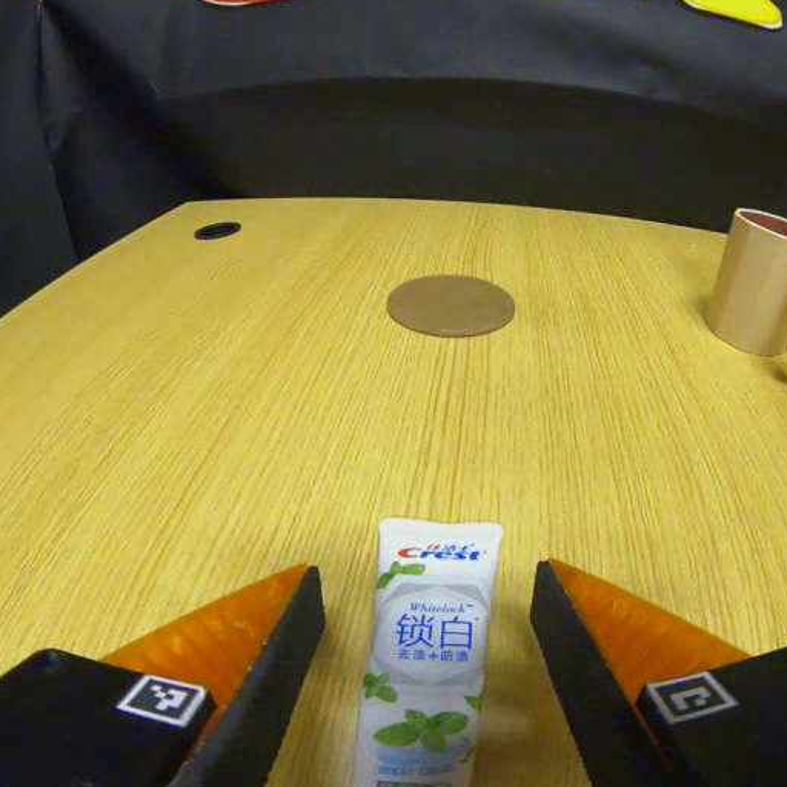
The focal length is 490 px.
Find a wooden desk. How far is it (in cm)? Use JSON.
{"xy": [149, 429], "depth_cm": 23.9}
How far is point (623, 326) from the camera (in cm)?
34.5
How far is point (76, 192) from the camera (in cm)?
54.8
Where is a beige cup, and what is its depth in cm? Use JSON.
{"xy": [770, 283], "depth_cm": 27.0}
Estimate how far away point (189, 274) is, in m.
0.41
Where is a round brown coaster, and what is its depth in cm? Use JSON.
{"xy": [451, 306], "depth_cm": 36.1}
